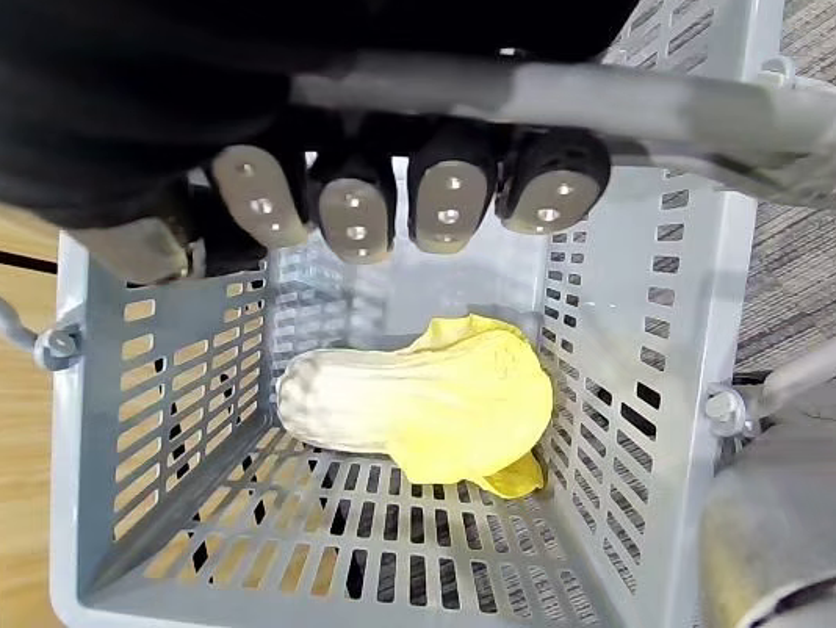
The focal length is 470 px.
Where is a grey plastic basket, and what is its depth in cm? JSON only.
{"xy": [196, 517], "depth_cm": 26.0}
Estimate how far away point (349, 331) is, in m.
0.363
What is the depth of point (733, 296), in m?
0.136
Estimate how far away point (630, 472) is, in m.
0.199
